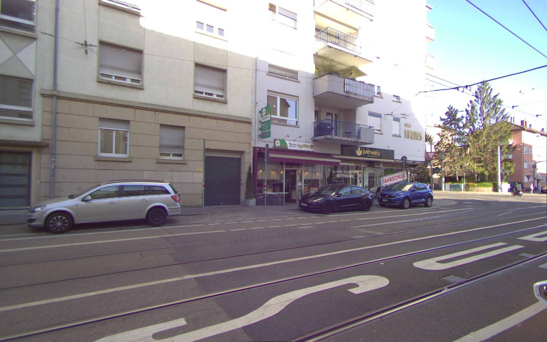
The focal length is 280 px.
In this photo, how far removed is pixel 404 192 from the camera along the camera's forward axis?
1720 centimetres

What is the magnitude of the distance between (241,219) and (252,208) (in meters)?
2.91

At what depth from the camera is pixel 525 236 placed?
7603 mm

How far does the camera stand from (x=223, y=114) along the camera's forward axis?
15.0 meters

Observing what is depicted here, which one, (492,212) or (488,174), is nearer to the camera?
(492,212)

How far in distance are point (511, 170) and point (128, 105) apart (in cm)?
7009

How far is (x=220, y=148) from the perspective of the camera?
15.2 m

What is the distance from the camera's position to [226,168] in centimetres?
1559

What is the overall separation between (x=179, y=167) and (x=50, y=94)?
5689 mm

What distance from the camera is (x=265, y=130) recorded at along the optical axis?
15715 mm

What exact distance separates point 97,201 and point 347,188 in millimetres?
11550

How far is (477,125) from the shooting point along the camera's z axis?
52.0m

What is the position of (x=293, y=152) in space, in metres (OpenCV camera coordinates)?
(1.08, -1.21, 17.22)

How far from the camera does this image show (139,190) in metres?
9.50

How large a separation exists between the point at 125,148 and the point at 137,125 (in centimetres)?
117

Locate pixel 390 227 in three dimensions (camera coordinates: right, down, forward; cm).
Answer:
(352, 161, 860)

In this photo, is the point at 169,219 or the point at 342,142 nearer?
the point at 169,219

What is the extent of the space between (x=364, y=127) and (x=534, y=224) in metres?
10.8

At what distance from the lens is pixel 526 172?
4977 centimetres

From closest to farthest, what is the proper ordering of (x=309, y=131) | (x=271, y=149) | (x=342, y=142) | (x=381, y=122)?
(x=271, y=149) < (x=309, y=131) < (x=342, y=142) < (x=381, y=122)

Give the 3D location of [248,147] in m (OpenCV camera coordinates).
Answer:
(-1.52, -1.39, 15.96)

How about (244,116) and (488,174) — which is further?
(488,174)

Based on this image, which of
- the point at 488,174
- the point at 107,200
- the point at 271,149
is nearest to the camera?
the point at 107,200
